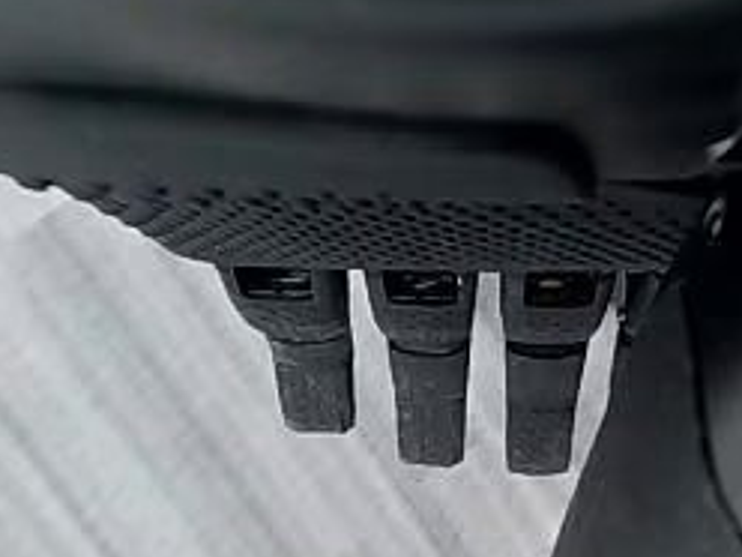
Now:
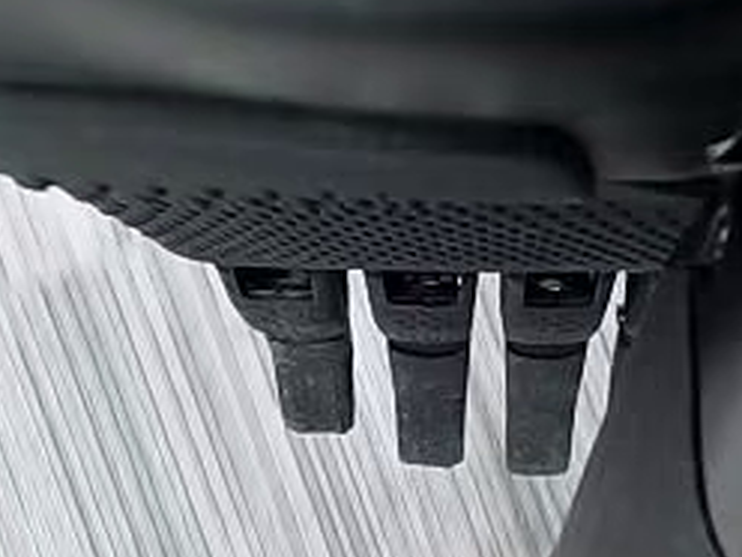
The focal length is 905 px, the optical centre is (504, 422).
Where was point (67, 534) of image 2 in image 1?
[123, 452]
